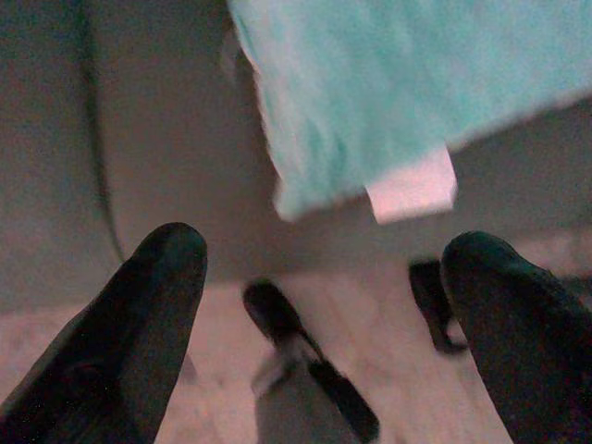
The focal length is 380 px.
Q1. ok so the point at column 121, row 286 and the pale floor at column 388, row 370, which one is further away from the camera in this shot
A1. The pale floor at column 388, row 370.

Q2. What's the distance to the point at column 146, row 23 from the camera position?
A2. 21.3 cm.

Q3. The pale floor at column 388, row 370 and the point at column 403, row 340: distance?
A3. 6.9 cm.

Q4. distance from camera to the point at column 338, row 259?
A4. 24.8 cm.

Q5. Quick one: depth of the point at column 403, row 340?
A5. 75.3 cm.

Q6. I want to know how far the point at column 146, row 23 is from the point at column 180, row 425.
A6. 72.4 cm.

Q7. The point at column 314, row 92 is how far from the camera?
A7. 15.7 cm.

